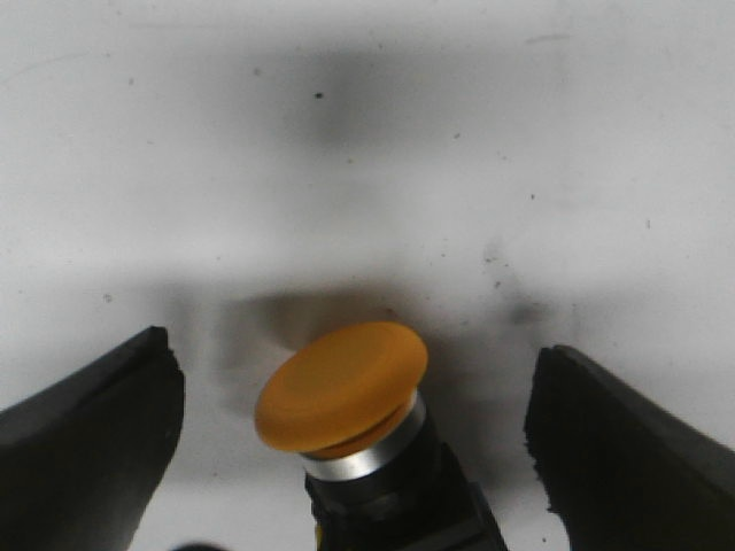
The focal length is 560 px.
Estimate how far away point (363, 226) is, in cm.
13.1
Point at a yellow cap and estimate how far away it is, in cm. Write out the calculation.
Position in the image: (338, 396)
Edges: (266, 443), (421, 340)
Apparent size = √((421 − 266)² + (443 − 340)²) = 186 px
Physical size ≈ 3.8 cm
Distance from the camera = focal length × physical size ÷ apparent size = 560 × 3.8 ÷ 186 = 11.4 cm
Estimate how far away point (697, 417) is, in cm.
14.9
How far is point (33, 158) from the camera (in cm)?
12.2
